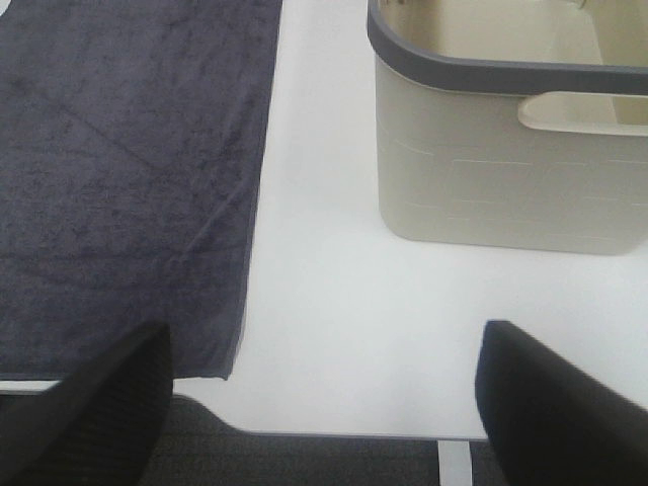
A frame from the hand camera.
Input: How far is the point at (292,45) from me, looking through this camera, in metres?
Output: Approximately 0.549 m.
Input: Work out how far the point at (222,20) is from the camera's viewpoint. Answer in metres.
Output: Approximately 0.572 m.
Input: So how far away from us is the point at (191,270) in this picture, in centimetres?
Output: Approximately 42.1 cm.
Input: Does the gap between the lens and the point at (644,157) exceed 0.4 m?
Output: No.
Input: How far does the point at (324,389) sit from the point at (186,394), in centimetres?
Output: Approximately 10.1 cm.
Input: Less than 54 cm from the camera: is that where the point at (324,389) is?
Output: Yes.
